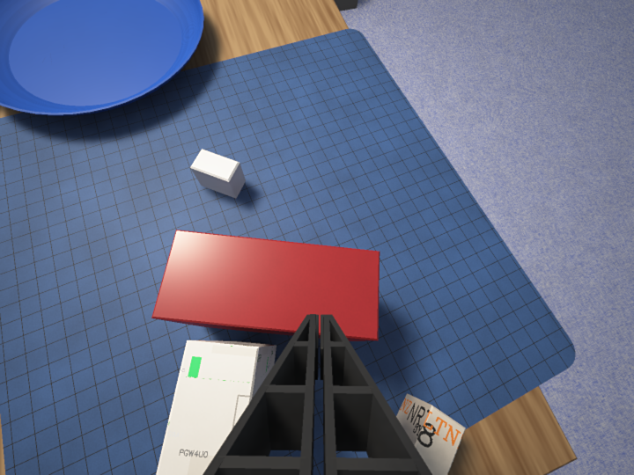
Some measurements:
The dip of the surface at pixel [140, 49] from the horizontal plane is 0°.
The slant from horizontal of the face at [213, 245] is 0°.
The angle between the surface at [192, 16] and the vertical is 55°.
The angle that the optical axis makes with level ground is 70°.
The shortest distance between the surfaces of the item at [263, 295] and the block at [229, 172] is 5.7 centimeters.
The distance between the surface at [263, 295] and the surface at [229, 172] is 11.4 centimeters.
